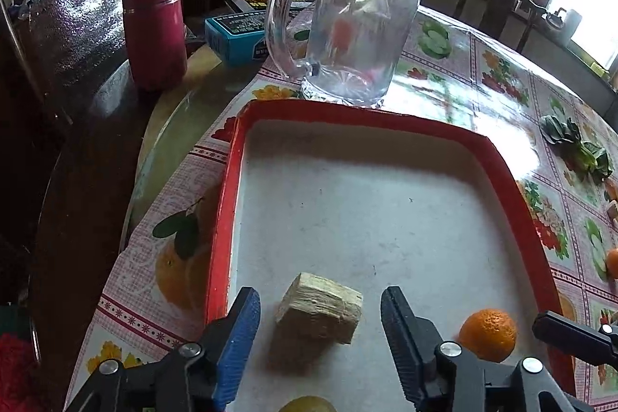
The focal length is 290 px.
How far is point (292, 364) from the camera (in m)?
0.129
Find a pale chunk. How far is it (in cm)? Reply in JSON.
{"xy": [319, 308], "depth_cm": 12.2}
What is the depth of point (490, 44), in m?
0.350
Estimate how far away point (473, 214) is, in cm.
20.2
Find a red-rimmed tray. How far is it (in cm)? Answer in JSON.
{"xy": [366, 199], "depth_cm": 19.0}
